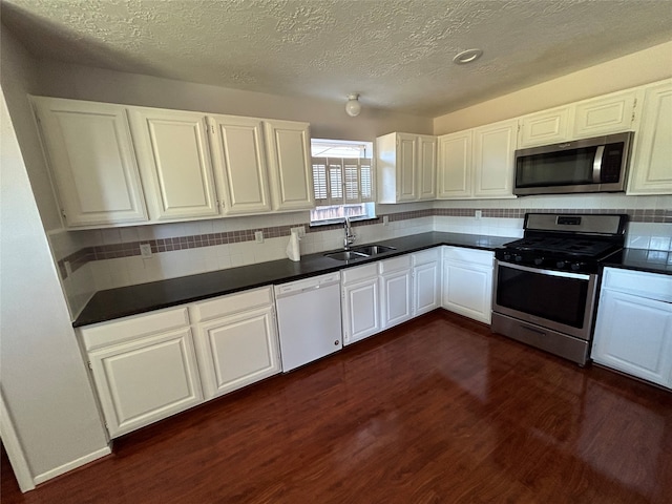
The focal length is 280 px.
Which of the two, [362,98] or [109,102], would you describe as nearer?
[109,102]

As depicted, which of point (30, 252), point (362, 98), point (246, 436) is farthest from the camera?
point (362, 98)

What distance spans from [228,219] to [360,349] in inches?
70.8

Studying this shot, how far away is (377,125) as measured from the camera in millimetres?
3412

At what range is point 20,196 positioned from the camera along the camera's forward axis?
141cm

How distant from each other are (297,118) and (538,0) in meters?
1.98

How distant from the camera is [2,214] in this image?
1.38 meters

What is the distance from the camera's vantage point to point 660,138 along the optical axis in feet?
6.80

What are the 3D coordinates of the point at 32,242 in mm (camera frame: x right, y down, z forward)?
(-1596, -52, 1459)

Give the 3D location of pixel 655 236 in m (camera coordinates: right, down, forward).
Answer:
(2.71, -0.13, 2.35)

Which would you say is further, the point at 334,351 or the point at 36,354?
the point at 334,351

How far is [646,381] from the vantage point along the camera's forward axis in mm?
2113

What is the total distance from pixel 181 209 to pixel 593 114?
3442mm

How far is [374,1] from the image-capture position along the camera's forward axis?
56.7 inches

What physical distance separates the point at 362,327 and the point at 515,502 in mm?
1669

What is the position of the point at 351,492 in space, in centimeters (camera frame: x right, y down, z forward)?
(8, 127, 146)

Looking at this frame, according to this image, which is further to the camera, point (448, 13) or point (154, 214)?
point (154, 214)

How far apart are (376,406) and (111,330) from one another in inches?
72.2

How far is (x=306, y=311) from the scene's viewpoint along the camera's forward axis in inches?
95.9

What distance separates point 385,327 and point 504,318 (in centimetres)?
120

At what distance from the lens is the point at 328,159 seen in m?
2.93

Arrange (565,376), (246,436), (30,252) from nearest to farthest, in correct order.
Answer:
(30,252), (246,436), (565,376)

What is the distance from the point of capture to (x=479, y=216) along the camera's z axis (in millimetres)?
3604
